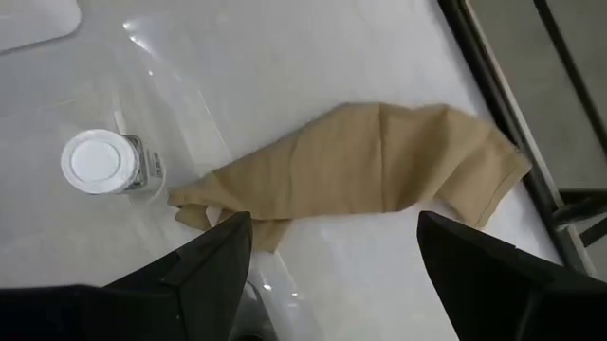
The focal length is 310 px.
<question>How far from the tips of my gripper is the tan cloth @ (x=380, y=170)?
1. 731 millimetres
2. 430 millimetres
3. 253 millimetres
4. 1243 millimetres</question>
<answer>3</answer>
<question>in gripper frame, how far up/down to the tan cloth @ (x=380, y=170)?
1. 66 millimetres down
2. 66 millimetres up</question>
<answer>1</answer>
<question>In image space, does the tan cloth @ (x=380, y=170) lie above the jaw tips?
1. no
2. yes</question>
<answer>2</answer>
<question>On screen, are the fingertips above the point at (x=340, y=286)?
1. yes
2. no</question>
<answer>1</answer>
